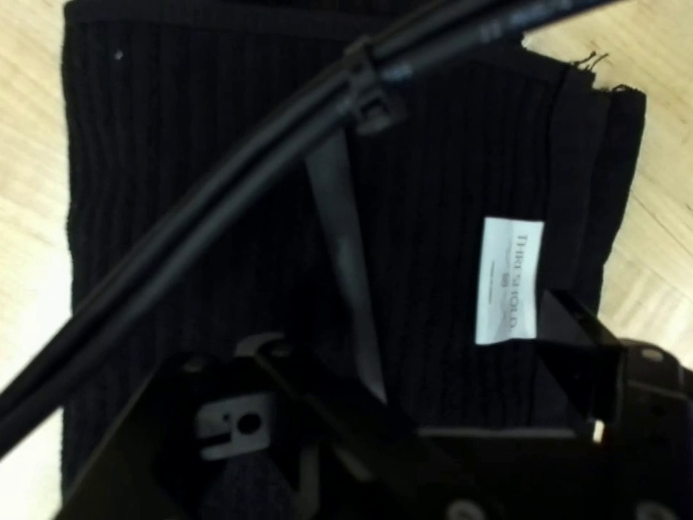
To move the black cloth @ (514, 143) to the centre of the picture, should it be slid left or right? left
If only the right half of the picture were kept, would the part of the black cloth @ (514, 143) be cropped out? no
